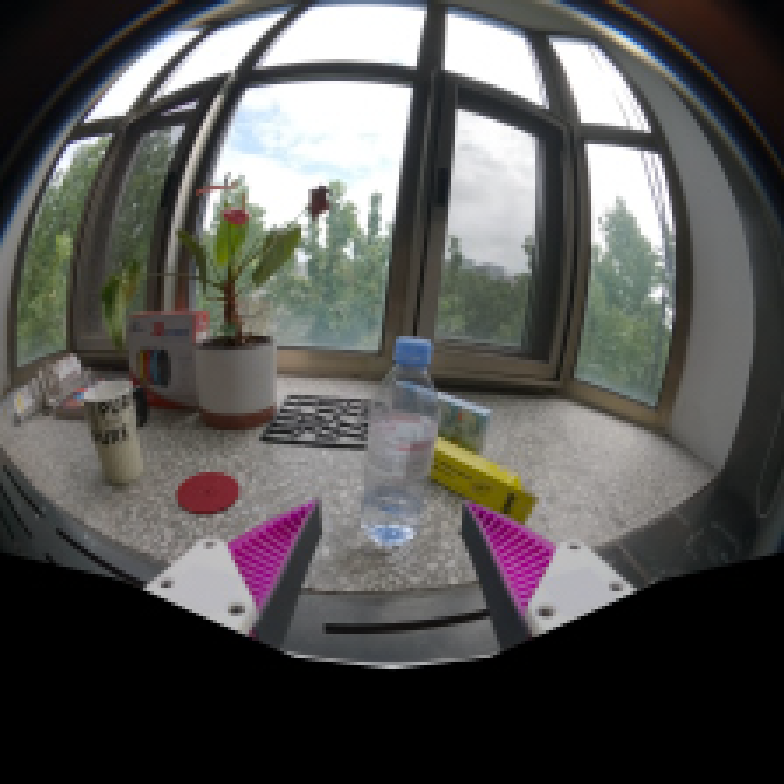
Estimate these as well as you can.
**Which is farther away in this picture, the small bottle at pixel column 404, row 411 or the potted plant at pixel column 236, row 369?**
the potted plant

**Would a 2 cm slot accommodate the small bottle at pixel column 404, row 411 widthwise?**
nope

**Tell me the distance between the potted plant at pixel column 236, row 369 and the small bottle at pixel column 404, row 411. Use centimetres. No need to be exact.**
36 cm

